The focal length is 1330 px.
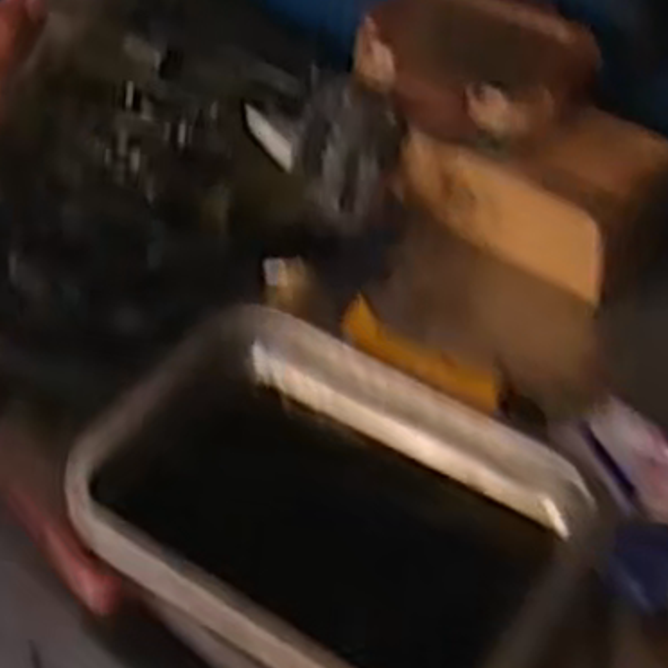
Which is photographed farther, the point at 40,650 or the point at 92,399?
the point at 40,650

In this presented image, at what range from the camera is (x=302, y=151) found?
0.885m

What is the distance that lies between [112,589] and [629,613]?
0.296m

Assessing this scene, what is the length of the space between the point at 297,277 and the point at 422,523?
0.185 meters

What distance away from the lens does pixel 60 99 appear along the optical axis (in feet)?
3.252

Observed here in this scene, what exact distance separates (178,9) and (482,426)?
0.450 metres

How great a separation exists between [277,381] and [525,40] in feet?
0.859

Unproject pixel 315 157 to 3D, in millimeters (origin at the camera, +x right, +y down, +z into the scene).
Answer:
(-13, -117, 880)

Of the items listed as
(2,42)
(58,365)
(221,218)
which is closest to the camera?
(2,42)

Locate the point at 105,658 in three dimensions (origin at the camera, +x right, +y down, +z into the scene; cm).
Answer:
(-14.7, 20.7, 85.6)

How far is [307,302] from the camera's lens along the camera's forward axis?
2.779 ft

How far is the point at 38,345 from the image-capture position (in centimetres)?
79.7

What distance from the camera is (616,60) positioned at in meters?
0.825

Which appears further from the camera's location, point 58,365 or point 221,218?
point 221,218

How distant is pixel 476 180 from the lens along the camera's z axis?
0.888 meters

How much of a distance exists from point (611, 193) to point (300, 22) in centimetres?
30.4

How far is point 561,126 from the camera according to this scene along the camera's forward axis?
32.41 inches

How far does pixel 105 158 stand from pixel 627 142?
1.200 feet

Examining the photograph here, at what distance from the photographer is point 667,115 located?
83.6 centimetres

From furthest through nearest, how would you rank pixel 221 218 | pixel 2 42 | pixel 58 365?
pixel 221 218 > pixel 58 365 > pixel 2 42

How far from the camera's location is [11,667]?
1.017 meters

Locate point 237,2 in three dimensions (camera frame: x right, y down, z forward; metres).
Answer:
(-0.074, -0.257, 1.020)
